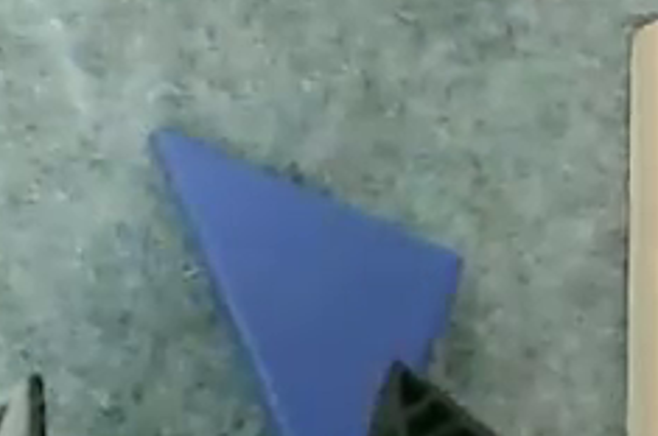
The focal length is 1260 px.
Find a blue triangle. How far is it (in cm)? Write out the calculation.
Position in the image: (315, 306)
Endpoints: (250, 351), (459, 261)
Span in pixels = sqrt((459 - 250)^2 + (351 - 261)^2) = 228 px
Physical span ≈ 3.3 cm
Distance from the camera = focal length * physical span / span in pixels = 1260 * 3.3 / 228 = 18.2 cm
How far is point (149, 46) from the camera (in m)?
0.192
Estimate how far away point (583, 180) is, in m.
0.197
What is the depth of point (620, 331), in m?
0.192
